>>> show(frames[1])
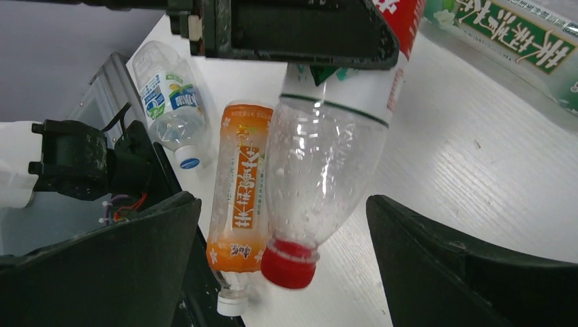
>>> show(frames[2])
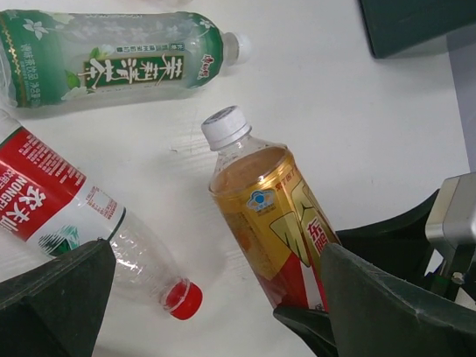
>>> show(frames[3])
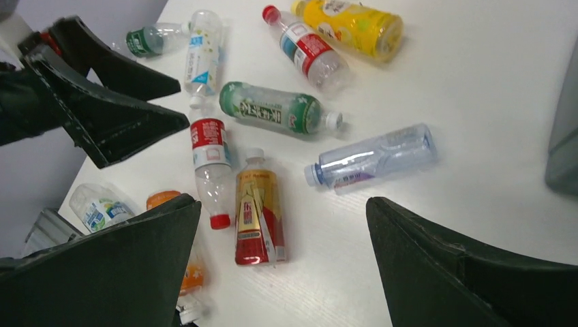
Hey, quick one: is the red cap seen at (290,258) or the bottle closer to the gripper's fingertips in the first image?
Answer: The red cap.
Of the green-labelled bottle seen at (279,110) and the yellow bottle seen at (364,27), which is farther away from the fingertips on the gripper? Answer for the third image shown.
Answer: The yellow bottle.
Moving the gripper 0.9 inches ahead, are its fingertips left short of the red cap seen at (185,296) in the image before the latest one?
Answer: Yes.
